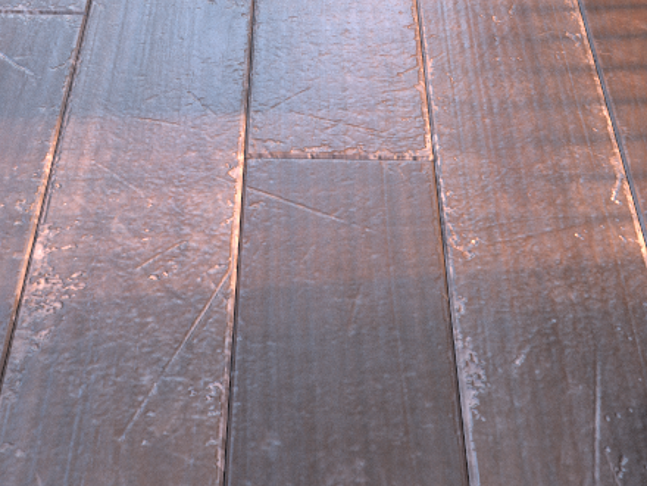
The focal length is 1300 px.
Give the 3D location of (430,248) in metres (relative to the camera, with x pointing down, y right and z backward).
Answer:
(0.01, 0.17, -2.07)

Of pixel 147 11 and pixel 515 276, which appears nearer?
pixel 515 276

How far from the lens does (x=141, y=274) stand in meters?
2.02

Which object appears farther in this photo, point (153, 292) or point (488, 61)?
point (488, 61)

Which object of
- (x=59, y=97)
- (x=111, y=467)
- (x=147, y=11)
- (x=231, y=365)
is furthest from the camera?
(x=147, y=11)

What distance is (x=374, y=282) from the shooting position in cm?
202

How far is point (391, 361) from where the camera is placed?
75.4 inches

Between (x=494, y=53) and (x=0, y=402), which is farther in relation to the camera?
(x=494, y=53)

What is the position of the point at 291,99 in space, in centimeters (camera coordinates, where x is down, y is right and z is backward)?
(-25, -6, -231)

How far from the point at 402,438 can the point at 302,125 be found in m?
0.65

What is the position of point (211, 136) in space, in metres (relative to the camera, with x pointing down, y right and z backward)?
(-0.18, -0.19, -2.24)

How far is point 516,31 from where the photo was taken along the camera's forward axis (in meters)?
2.47

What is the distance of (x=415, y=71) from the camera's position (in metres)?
2.38

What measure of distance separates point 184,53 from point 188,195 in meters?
0.38

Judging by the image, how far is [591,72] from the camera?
7.84 feet

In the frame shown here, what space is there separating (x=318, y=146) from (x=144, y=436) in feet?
2.08

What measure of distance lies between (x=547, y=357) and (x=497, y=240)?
23cm

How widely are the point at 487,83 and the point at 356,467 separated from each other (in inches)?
33.6

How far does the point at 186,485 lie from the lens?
1765 millimetres

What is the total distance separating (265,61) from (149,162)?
1.11ft

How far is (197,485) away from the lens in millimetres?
1766

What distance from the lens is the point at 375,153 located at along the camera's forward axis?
2220 millimetres

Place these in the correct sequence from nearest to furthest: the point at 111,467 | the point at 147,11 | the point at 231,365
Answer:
the point at 111,467 < the point at 231,365 < the point at 147,11
